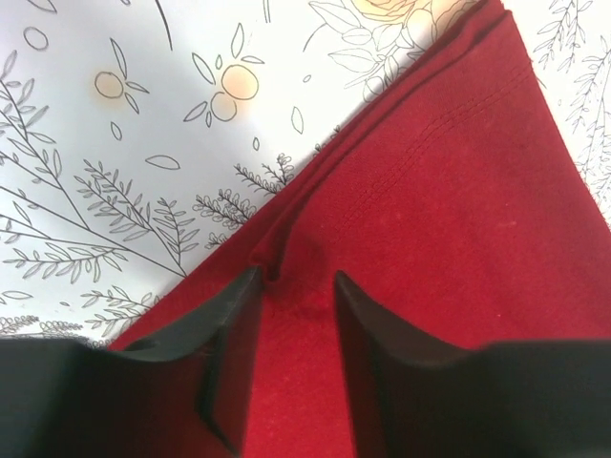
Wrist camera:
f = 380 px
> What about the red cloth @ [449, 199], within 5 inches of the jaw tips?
yep
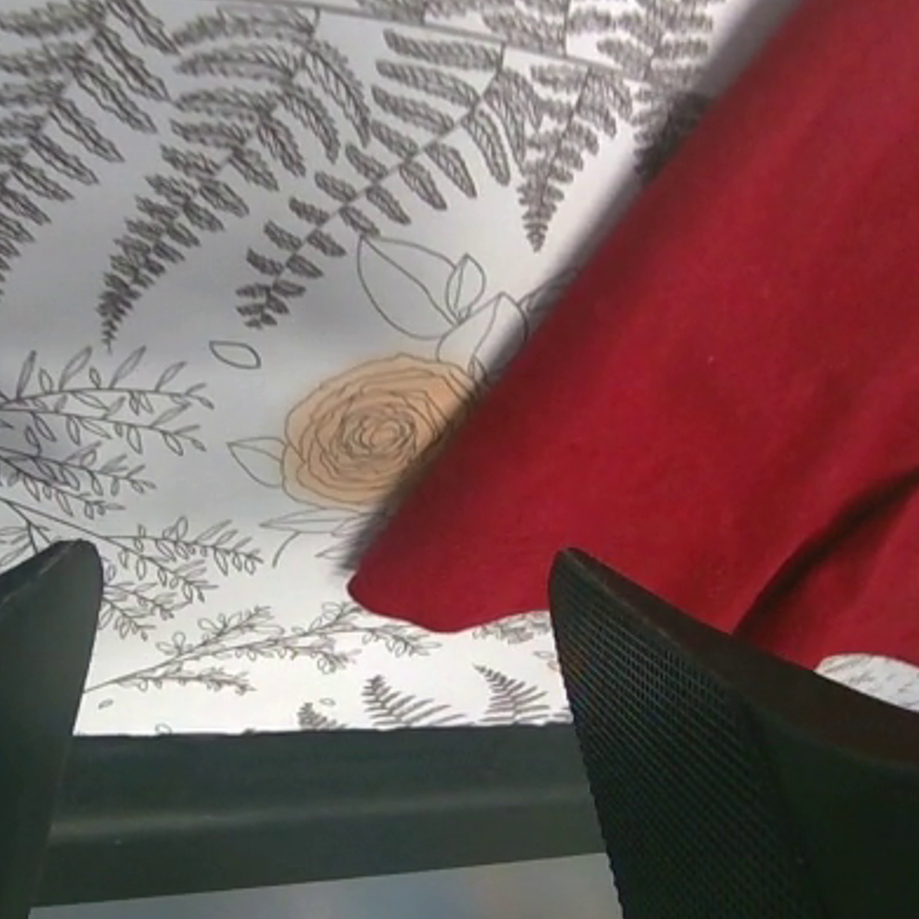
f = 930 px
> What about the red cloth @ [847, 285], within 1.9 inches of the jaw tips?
nope
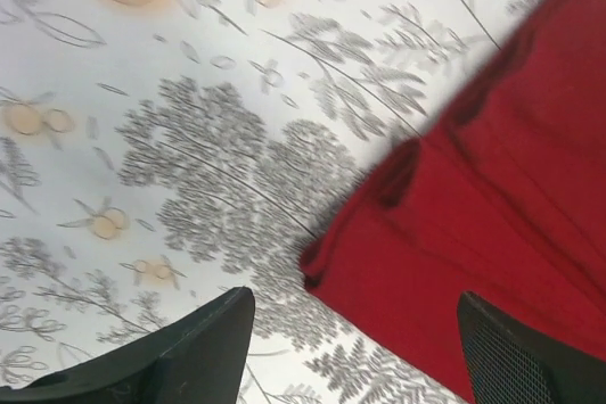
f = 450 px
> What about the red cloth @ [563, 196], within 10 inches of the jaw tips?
yep
